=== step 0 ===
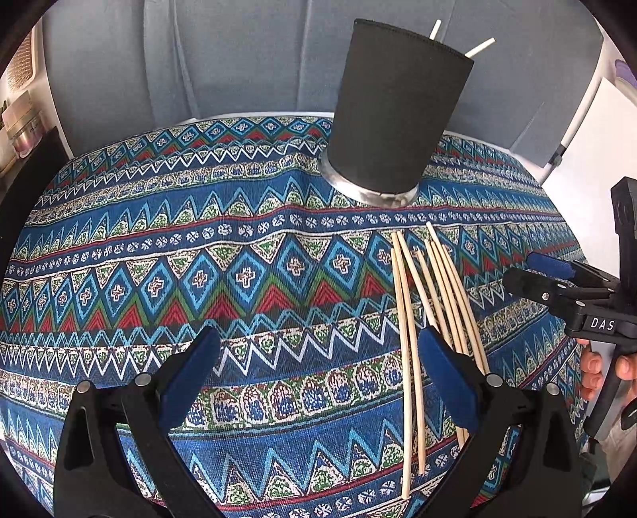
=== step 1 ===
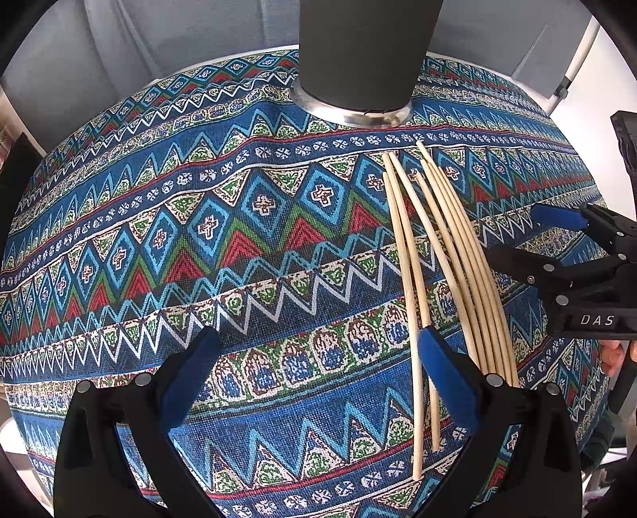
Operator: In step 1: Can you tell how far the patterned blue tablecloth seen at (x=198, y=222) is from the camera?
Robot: 13.8 cm.
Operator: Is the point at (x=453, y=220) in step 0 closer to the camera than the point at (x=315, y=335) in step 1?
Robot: No.
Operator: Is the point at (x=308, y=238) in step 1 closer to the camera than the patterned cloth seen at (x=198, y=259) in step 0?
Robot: Yes.
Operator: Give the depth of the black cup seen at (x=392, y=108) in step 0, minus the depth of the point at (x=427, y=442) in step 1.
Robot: 5.6 cm.
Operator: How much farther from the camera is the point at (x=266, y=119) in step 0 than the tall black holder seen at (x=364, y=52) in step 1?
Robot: 16.7 cm.
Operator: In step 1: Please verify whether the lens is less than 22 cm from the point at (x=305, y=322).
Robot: Yes.
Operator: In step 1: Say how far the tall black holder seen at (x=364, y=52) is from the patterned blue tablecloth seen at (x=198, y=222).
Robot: 15.9 cm.
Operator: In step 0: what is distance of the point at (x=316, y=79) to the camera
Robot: 27.2 cm.
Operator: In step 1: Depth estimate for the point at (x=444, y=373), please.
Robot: 7.9 cm.
